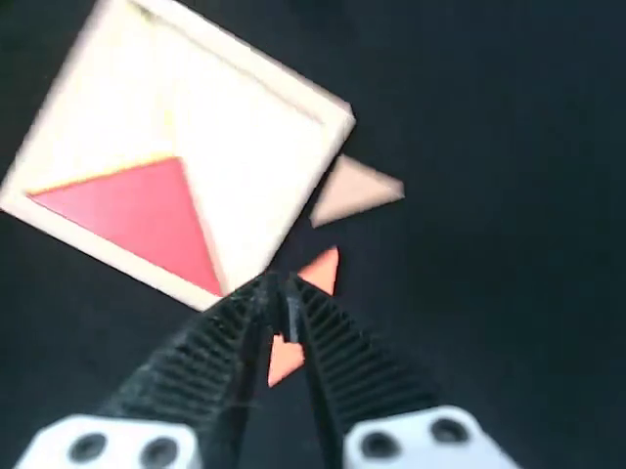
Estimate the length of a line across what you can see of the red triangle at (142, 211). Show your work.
Actual size ≈ 4.6 cm
Edges: (124, 247), (170, 158)
Apparent size = √((170 - 124)² + (247 - 158)²) = 100 px
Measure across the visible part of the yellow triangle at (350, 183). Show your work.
Actual size ≈ 2.9 cm
Edges: (341, 155), (360, 211)
Apparent size = √((360 - 341)² + (211 - 155)²) = 59 px
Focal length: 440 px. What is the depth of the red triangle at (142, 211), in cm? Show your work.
Depth = focal length · actual size / apparent size = 440 · 4.6 / 100 = 20.2 cm
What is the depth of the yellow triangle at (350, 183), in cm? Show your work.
Depth = focal length · actual size / apparent size = 440 · 2.9 / 59 = 21.6 cm
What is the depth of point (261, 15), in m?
0.206
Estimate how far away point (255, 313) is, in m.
0.111
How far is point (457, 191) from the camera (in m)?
0.224
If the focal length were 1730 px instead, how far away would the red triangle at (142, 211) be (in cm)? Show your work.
Depth = focal length · actual size / apparent size = 1730 · 4.6 / 100 = 79.6 cm
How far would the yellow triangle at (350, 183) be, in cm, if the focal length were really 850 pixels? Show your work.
Depth = focal length · actual size / apparent size = 850 · 2.9 / 59 = 41.8 cm
